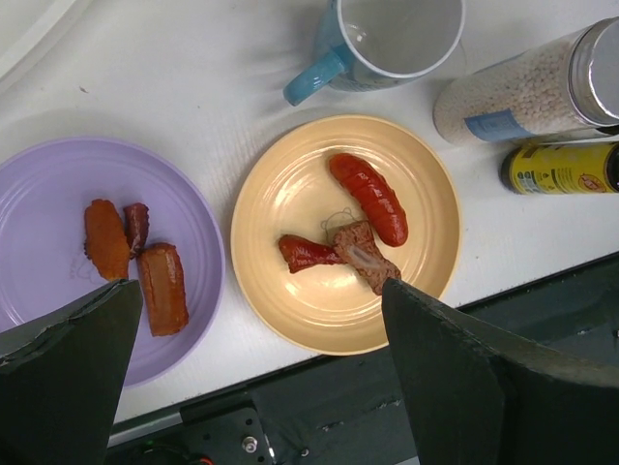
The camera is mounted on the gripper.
Were the blue mug dragged directly toward the gripper, would it drift left or right in this view?
Left
Suppose I flip the picture like a mirror. Where does the yellow-labelled bottle at 568,168 land relative to the blue mug: left or right?
Left
Swiping the yellow-labelled bottle at 568,168 away from the gripper: left or right, from the camera's view?
Right
